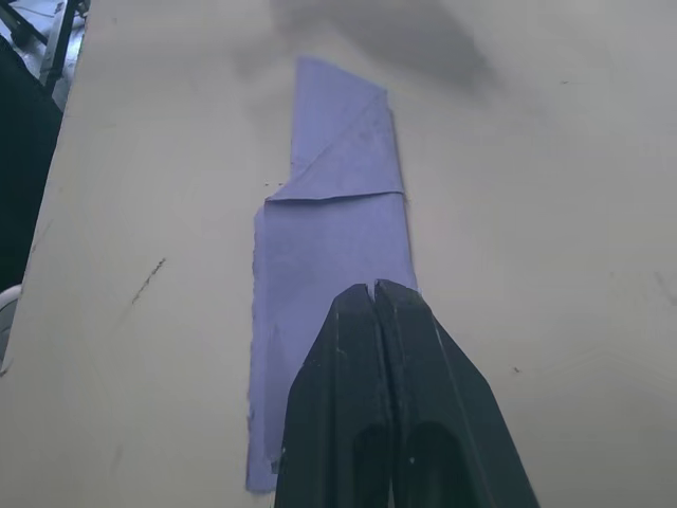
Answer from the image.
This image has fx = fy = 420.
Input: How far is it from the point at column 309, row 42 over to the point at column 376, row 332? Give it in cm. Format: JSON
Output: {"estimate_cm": 13.5}
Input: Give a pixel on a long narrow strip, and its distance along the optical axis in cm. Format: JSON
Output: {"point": [333, 242], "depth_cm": 11.2}
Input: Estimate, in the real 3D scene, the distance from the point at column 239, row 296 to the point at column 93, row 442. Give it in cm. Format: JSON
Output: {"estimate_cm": 4.7}
